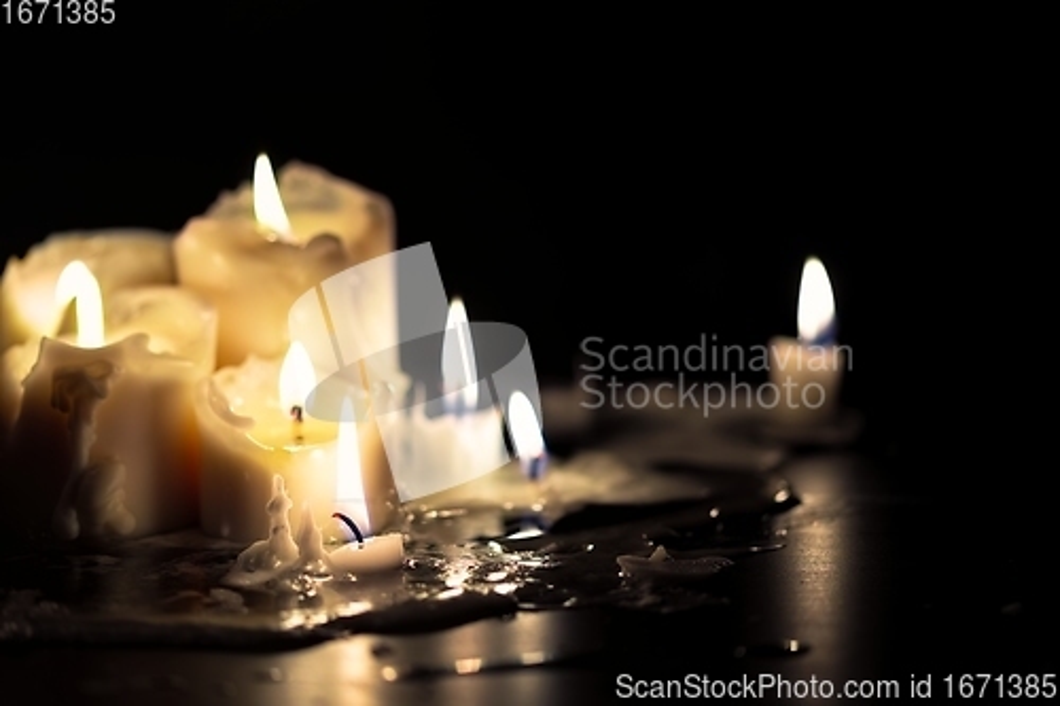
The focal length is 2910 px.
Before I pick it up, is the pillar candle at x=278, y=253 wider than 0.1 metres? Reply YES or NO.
NO
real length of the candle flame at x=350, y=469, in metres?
0.039
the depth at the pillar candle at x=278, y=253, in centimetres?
91.1
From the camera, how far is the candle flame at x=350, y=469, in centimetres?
85.1
